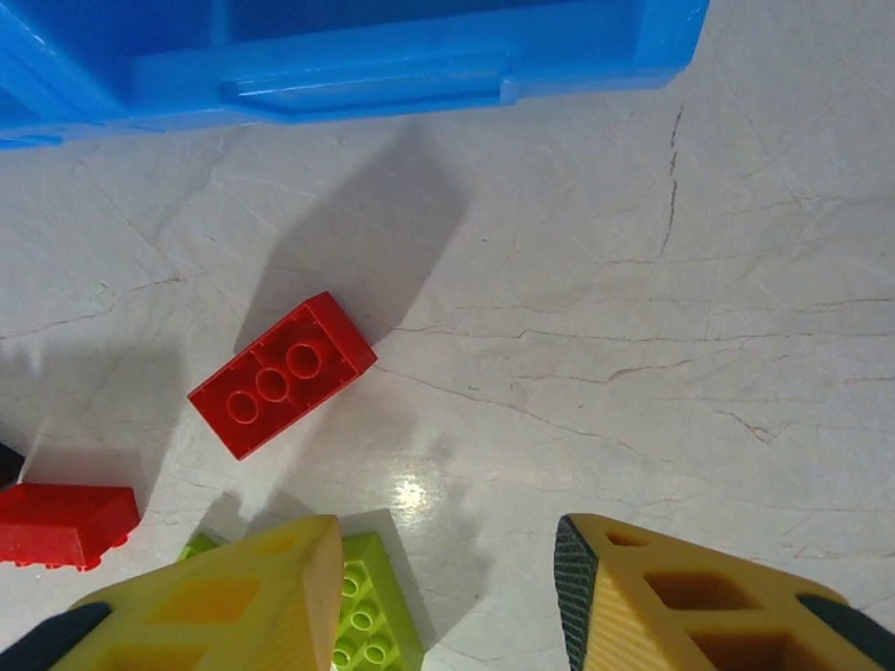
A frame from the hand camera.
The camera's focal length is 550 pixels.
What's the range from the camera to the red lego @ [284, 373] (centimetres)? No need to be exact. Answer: 20 cm.
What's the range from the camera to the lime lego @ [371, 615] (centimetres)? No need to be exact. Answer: 22 cm.
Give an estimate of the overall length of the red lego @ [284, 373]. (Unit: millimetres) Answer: 67 mm.
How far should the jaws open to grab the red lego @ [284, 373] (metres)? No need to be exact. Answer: 0.03 m.
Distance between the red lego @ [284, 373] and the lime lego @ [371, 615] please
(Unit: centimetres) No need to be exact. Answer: 10 cm.
